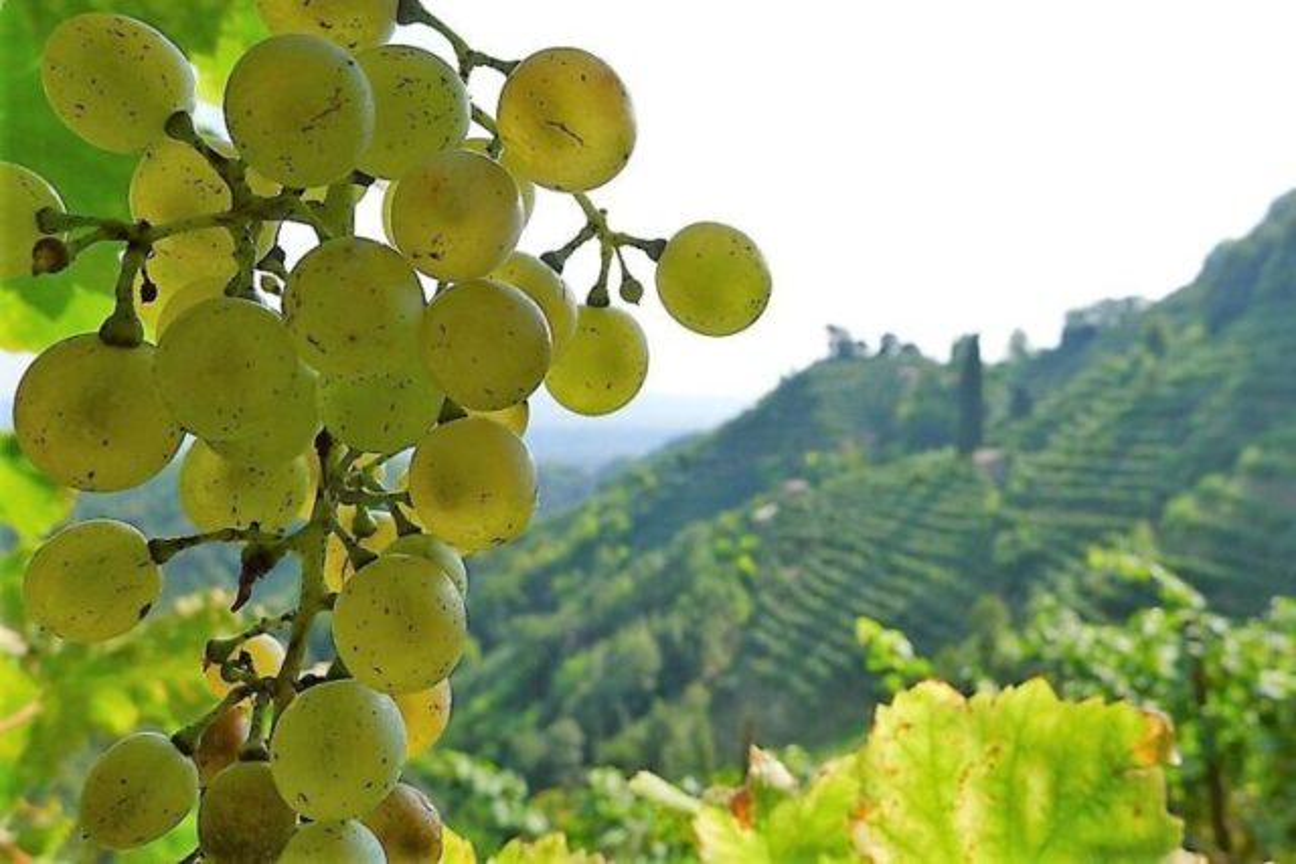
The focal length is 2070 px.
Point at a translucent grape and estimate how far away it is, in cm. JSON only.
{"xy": [94, 415], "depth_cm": 19.0}
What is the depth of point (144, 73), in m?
0.213
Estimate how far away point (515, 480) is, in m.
0.207
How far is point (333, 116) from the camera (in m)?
0.196
